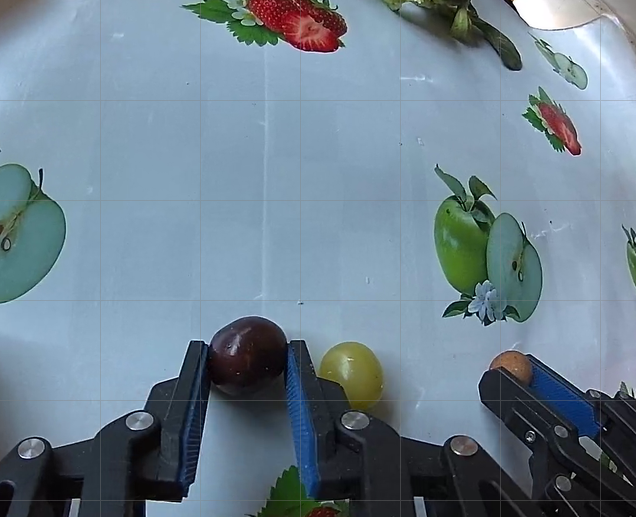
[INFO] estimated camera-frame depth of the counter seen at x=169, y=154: 14 centimetres.
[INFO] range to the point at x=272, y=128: 15 centimetres.
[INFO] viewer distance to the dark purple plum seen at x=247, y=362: 11 centimetres.
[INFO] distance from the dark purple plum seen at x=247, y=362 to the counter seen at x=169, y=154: 9 centimetres.
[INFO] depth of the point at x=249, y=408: 12 centimetres.
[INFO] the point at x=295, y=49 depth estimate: 17 centimetres.
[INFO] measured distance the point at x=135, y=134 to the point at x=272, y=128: 6 centimetres.
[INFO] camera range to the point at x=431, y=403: 15 centimetres.
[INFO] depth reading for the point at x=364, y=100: 18 centimetres.
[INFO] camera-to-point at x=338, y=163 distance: 16 centimetres.
